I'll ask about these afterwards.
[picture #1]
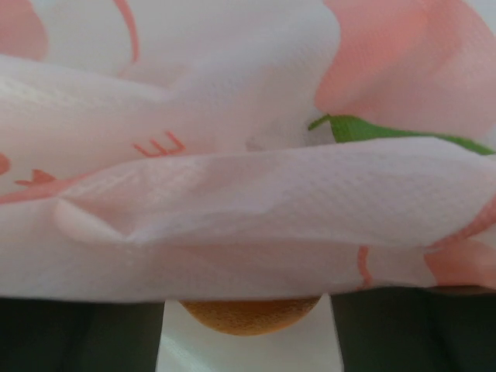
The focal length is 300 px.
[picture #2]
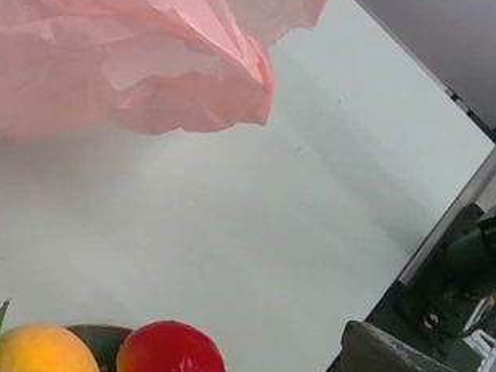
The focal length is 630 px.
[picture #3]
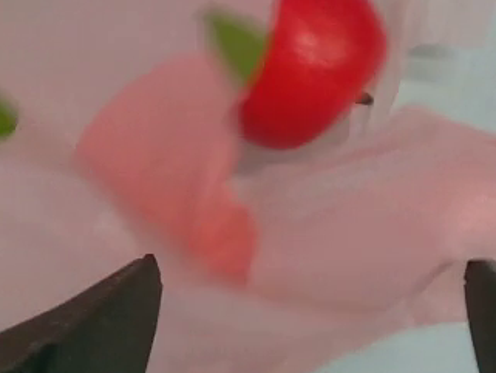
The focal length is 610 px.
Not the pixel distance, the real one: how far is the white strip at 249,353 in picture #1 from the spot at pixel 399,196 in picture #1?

140 mm

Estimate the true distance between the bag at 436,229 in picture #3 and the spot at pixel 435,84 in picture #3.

71 mm

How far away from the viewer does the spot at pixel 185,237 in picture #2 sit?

552 mm

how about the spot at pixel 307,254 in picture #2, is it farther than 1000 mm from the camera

no

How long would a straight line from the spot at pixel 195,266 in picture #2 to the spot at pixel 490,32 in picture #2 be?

550 mm

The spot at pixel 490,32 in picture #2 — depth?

874 mm

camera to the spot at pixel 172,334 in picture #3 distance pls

275 mm

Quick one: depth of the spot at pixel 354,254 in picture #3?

263 mm

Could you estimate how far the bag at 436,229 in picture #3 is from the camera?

262 mm

